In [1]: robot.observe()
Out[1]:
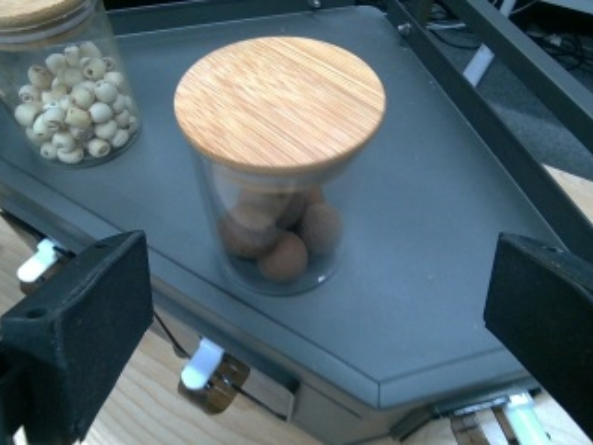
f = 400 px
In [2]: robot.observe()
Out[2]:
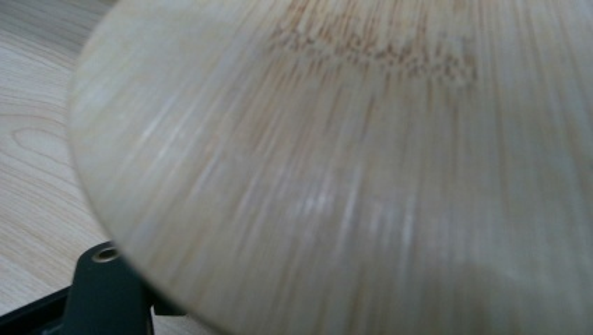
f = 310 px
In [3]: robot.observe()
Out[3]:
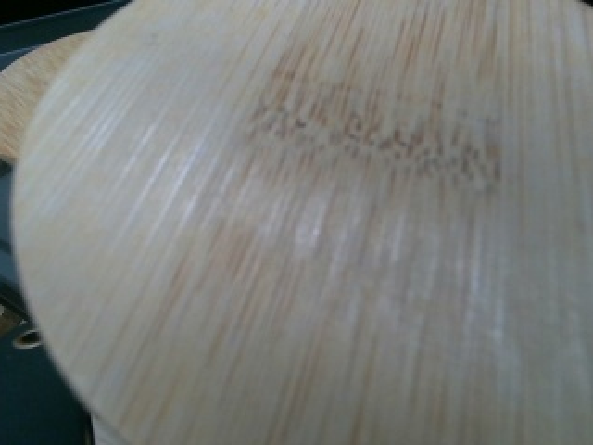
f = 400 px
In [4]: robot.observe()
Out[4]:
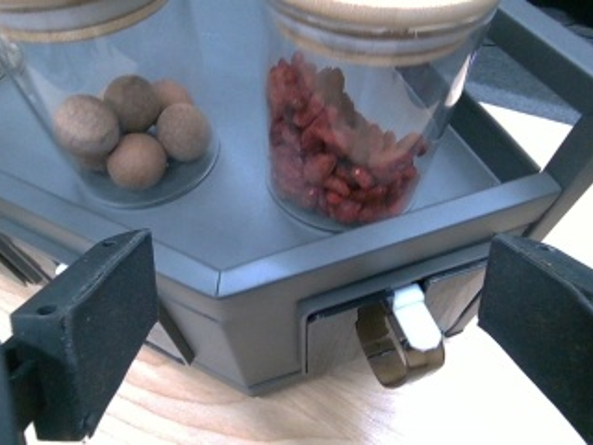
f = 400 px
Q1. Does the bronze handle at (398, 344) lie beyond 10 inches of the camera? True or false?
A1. False.

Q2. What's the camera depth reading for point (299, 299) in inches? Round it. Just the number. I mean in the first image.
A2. 7

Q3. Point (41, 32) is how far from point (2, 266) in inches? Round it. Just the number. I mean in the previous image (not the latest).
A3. 9

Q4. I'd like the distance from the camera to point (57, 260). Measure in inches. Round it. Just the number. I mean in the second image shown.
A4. 5

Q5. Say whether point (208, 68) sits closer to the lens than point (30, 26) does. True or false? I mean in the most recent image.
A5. False.

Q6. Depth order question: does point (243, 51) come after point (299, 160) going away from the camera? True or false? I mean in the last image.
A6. True.

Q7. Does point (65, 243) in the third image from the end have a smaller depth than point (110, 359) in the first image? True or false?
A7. False.

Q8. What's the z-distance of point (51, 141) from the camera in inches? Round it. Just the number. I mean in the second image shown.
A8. 6

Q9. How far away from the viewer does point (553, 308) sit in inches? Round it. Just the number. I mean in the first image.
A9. 3

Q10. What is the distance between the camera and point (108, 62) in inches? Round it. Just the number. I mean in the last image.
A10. 4

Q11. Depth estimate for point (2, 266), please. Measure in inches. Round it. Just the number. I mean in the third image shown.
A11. 6

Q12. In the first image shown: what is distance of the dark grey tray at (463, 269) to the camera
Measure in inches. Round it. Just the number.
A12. 8

